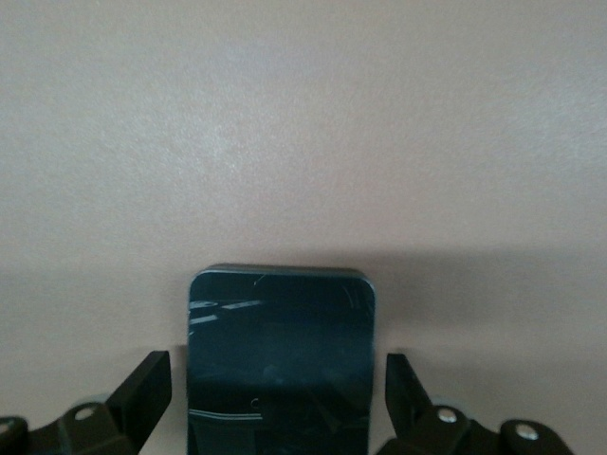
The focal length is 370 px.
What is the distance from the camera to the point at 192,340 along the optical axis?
144 millimetres

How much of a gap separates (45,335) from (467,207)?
0.631 feet

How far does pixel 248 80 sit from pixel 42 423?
17.7 centimetres

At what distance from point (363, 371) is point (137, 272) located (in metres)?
0.104

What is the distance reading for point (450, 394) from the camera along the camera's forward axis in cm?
15.9

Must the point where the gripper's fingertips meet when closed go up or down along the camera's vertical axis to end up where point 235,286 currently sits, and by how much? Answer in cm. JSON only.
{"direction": "up", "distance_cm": 3.7}

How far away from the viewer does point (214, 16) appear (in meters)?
0.154

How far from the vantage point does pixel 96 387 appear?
0.162 m

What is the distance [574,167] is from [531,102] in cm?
3.3

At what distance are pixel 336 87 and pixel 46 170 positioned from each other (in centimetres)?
13.0

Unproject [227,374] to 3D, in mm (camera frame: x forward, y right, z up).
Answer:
(145, -31, -58)

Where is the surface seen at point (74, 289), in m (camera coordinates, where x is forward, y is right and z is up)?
(0.160, -0.102, -0.027)

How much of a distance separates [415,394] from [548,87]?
0.135 m

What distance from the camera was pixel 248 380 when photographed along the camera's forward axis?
145mm

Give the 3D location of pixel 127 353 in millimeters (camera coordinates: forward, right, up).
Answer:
(161, -79, -55)

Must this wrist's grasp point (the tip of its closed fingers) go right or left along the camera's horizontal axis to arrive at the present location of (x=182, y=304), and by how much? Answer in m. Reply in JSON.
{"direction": "left", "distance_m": 0.043}

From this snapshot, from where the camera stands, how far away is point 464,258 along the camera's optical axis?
0.156m

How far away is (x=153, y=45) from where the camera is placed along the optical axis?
0.156 m

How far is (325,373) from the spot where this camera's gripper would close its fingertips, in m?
0.027

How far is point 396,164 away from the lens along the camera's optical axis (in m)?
0.155

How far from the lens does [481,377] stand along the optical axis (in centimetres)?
15.8

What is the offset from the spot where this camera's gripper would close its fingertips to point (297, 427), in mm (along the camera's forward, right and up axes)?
(-19, 7, -19)
